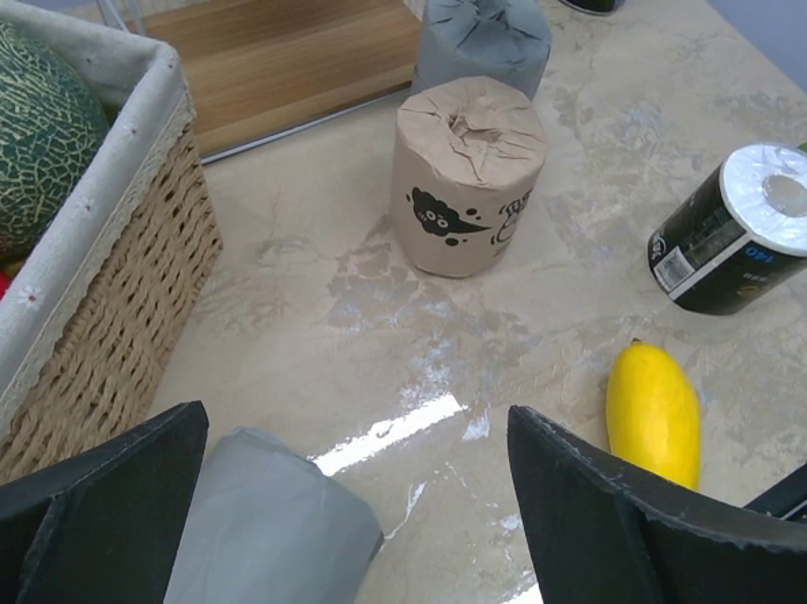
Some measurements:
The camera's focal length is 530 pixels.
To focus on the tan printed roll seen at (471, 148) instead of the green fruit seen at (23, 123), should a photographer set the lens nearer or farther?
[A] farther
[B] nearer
A
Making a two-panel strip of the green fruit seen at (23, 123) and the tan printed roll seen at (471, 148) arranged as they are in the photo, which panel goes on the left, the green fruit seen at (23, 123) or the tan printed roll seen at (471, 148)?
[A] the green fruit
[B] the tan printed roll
A
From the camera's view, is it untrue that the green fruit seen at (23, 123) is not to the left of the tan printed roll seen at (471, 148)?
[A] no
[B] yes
B
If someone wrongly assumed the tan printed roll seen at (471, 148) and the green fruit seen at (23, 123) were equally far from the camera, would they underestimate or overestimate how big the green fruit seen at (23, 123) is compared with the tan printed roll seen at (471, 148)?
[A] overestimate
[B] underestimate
A
